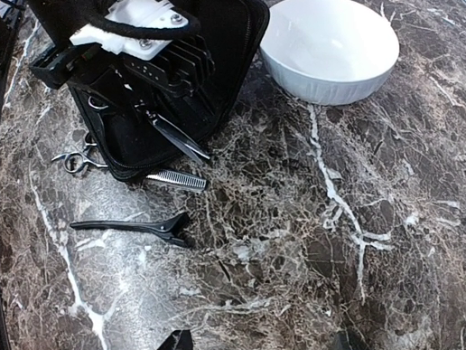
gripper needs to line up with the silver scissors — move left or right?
left

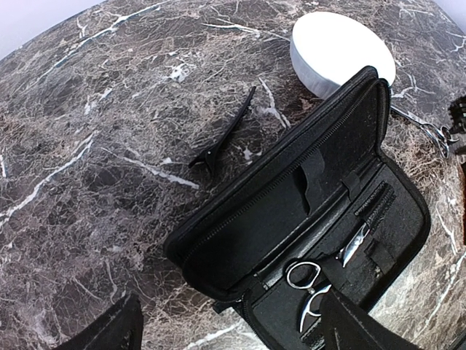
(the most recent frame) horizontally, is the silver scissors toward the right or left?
right

